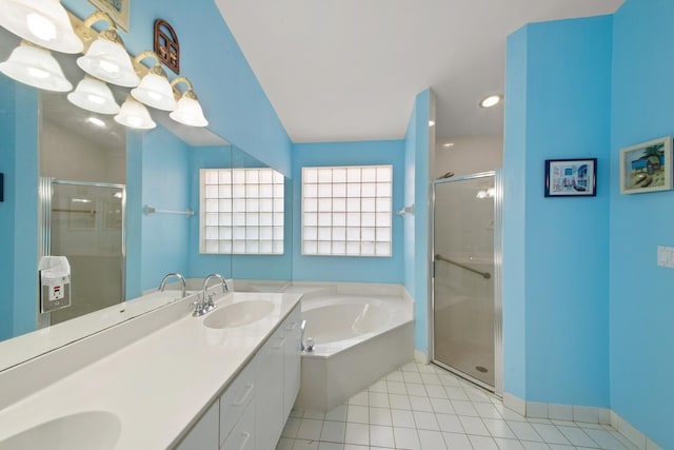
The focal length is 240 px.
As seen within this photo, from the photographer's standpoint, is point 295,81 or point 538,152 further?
point 295,81

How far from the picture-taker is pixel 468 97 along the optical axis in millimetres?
2365

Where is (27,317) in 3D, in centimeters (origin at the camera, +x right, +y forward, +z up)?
(-87, 69, -26)

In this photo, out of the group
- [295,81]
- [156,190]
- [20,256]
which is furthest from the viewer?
[295,81]

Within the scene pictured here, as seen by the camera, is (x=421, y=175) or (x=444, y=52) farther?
(x=421, y=175)

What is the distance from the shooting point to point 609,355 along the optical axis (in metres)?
1.55

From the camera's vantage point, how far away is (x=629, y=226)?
4.68 feet

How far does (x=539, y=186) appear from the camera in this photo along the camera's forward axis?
1.61 m

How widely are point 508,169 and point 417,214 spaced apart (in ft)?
2.81

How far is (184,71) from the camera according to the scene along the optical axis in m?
1.27

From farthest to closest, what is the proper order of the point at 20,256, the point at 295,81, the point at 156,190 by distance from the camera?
the point at 295,81, the point at 156,190, the point at 20,256

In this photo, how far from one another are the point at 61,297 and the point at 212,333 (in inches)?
19.8

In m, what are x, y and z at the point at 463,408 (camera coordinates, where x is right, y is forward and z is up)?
(0.90, 1.73, -1.30)

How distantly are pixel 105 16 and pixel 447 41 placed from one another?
1878 millimetres

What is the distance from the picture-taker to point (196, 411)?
59cm

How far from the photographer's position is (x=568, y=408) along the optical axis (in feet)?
5.23

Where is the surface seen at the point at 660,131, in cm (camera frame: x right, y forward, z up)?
(168, 126, 48)

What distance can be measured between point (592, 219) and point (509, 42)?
1317 mm

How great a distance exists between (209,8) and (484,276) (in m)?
2.68

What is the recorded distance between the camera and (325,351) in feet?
5.83

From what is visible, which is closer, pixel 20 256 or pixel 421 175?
pixel 20 256

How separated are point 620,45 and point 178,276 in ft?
9.49

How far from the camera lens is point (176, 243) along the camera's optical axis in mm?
1305
